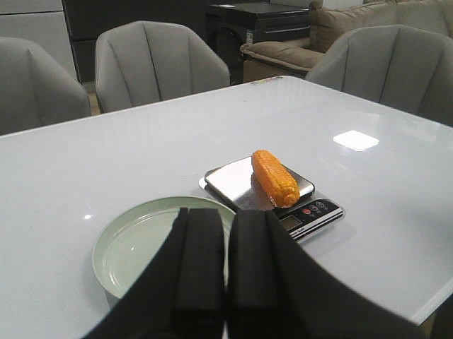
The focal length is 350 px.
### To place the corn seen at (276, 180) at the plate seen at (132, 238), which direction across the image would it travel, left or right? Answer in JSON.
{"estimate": "left"}

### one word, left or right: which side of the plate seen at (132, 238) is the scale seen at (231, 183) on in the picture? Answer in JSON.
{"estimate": "right"}

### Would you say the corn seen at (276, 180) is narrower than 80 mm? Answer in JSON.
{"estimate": true}

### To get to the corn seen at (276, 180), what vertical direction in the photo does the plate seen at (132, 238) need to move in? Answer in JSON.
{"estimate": "up"}

